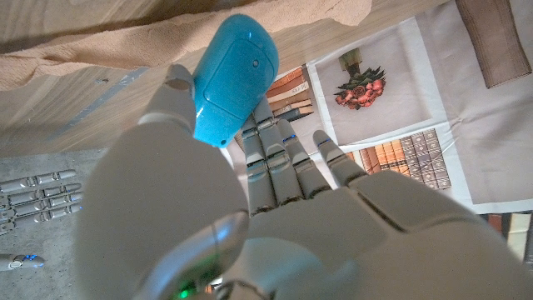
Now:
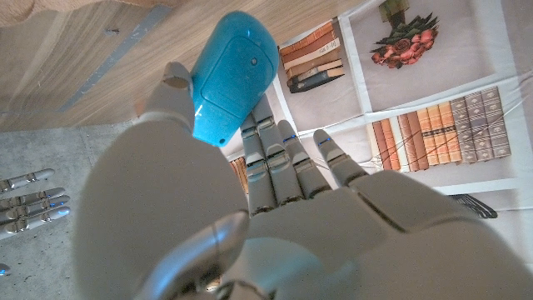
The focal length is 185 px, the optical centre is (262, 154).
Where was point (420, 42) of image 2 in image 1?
[372, 89]
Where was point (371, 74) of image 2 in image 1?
[335, 113]
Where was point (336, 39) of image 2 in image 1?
[306, 82]
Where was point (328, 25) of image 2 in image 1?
[298, 70]
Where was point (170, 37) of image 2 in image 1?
[155, 82]
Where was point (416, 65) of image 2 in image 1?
[371, 108]
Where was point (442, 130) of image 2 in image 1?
[396, 163]
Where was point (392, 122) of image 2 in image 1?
[355, 155]
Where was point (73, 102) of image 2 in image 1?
[61, 133]
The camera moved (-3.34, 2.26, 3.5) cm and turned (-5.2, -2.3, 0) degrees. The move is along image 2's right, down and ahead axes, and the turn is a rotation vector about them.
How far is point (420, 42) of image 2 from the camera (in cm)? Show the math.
In image 1: (372, 89)
Lens distortion: small, but non-square pixels can throw off triangulation
Depth by eye ~ 32.2 cm
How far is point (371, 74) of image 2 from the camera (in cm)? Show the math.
In image 1: (335, 113)
Lens distortion: small, but non-square pixels can throw off triangulation
Depth by eye ~ 36.6 cm
